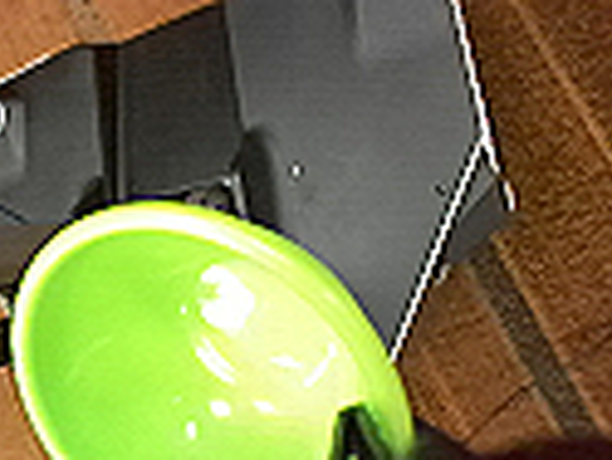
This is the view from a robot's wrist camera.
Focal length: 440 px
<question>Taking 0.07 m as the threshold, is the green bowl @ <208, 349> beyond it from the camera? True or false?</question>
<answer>True.</answer>
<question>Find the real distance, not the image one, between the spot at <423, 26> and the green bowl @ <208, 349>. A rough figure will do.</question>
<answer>0.36 m.</answer>
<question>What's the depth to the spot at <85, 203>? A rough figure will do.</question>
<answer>0.53 m.</answer>
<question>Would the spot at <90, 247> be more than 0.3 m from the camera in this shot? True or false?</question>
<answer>False.</answer>
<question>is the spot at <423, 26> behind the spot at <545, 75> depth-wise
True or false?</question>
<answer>False.</answer>
